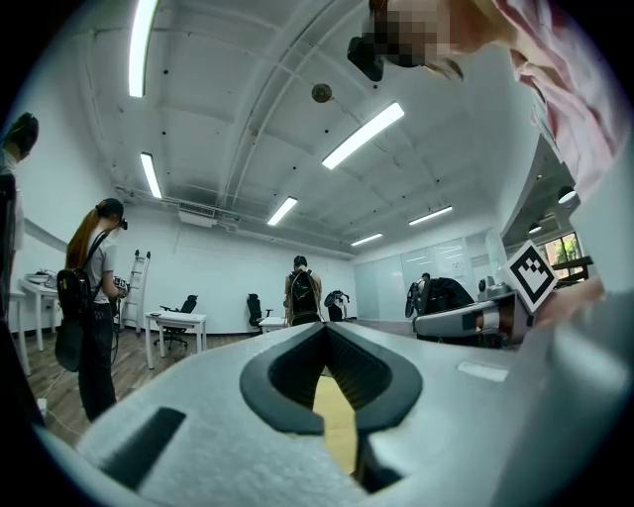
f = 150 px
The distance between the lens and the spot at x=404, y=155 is 260.1 centimetres.
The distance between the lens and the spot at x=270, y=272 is 432.1 centimetres.
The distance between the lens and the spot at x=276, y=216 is 315.1 centimetres.
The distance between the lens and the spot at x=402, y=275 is 465.8 centimetres.
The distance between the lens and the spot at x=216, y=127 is 162.6 centimetres.
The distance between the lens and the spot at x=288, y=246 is 492.4 centimetres.
